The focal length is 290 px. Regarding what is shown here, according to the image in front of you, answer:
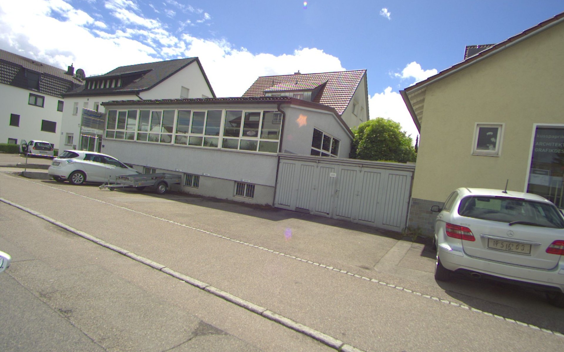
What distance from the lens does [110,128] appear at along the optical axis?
19.3 metres

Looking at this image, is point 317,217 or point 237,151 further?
point 237,151

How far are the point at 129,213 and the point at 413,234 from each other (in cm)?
828

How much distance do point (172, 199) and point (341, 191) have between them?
22.7ft

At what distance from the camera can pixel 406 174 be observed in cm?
934

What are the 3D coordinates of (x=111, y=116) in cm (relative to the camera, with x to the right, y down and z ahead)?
(-1126, -377, 1935)

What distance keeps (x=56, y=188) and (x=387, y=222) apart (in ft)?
39.6

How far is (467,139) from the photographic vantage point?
8.45 m

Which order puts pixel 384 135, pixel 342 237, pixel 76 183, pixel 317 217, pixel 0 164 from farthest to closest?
1. pixel 0 164
2. pixel 384 135
3. pixel 76 183
4. pixel 317 217
5. pixel 342 237

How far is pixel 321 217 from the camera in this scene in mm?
10663

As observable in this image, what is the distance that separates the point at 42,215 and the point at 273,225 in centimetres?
558

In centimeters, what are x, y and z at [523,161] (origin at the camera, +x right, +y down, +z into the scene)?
(648, -37, 775)

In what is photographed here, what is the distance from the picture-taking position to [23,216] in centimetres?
652

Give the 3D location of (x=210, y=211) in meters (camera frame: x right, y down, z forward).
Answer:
(-2.41, 1.16, 9.80)

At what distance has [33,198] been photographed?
28.5 ft

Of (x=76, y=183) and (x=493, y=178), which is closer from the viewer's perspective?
(x=493, y=178)

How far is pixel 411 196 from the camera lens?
9225mm

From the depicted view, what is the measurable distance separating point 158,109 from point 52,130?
101 ft

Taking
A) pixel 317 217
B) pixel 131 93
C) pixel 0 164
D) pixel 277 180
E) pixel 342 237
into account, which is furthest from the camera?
pixel 131 93

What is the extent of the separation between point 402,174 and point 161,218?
7.37 metres

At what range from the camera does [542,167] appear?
11568mm

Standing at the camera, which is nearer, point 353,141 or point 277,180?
point 277,180

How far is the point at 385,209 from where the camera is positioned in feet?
31.5
